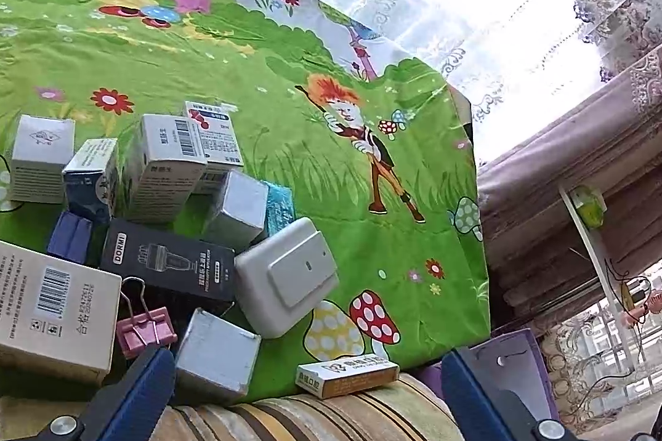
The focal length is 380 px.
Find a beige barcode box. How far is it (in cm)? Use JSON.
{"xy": [24, 303], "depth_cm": 13.7}
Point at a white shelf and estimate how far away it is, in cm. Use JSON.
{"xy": [589, 237], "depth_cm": 98.3}
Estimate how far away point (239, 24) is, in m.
0.486
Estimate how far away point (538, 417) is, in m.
0.504
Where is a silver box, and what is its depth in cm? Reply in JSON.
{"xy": [217, 357], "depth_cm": 20.4}
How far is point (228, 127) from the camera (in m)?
0.297
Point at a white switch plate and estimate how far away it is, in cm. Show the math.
Location: (287, 273)
Edges: (262, 241), (307, 314)
Apparent size = √((307 - 262)² + (314 - 241)²) = 86 px
Real size ≈ 6.2 cm
Distance = focal length · real size / apparent size = 380 · 6.2 / 86 = 27.4 cm
